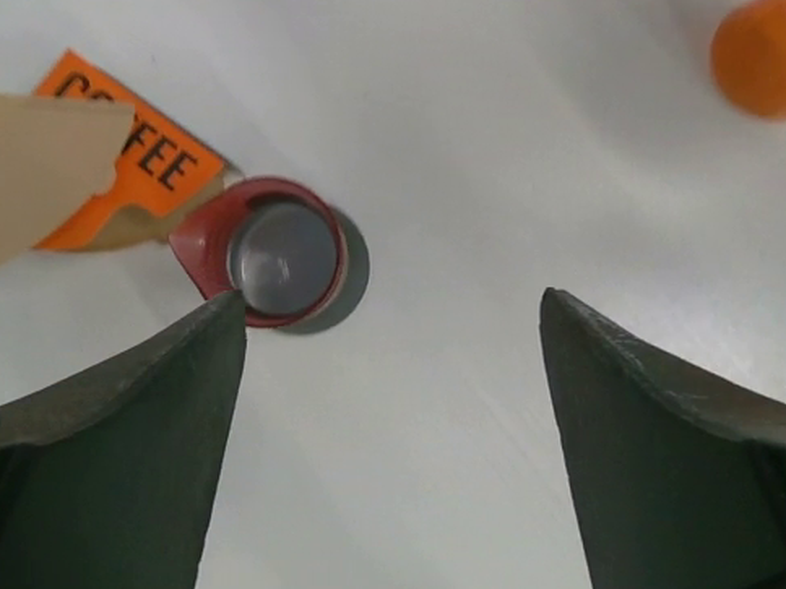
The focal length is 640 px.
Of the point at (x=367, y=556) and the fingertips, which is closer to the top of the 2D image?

The fingertips

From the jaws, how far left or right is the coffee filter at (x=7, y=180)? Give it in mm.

Left by 228 mm

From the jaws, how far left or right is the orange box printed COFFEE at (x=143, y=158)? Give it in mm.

Left by 149 mm

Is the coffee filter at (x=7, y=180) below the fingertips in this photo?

Nope

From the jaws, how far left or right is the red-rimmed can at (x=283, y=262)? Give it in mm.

Left by 72 mm

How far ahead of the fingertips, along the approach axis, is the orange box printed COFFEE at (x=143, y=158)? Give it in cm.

About 18.9 cm

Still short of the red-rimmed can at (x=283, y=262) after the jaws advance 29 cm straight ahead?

Nope

